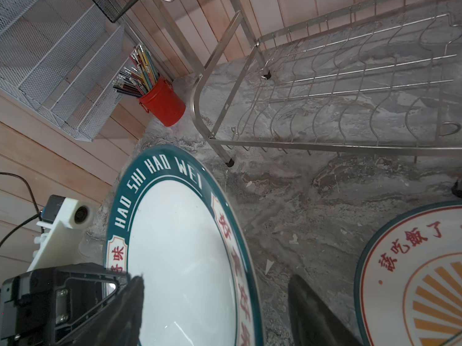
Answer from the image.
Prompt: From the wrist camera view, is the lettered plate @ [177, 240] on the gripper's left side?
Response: Yes.

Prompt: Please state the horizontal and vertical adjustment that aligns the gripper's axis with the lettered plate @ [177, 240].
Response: 2.9 centimeters to the left / 3.9 centimeters down.

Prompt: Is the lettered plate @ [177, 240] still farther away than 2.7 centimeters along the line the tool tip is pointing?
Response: Yes.

